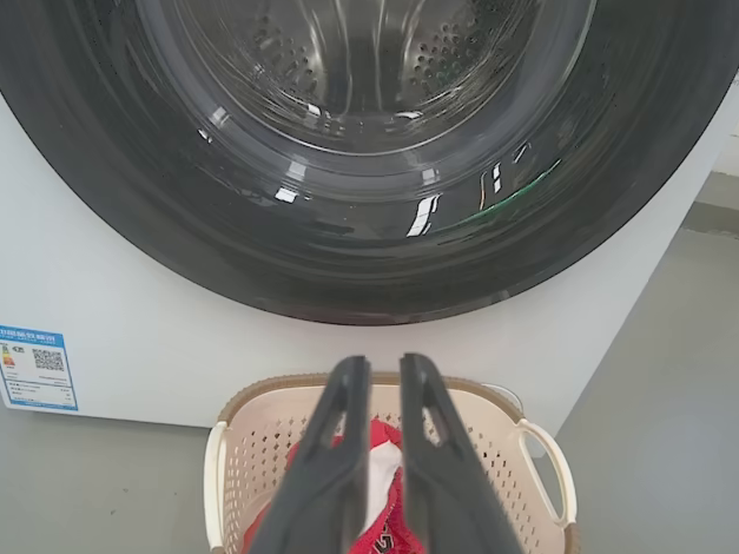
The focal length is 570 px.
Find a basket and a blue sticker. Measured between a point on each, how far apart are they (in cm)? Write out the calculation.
Basket: pixel (261, 424), depth: about 52.3 cm
Blue sticker: pixel (31, 348), depth: about 53.9 cm
Gap across the image: about 23.5 cm
Depth gap = 53.9 - 52.3 = 1.6 cm
Total distance = sqrt(gap across the image^2 + depth gap^2) = sqrt(23.5^2 + 1.6^2) = 23.6 cm
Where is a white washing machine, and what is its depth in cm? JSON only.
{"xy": [334, 98], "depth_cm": 46.0}
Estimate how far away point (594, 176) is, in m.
0.456
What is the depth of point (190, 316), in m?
0.526
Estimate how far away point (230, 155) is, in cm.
44.1
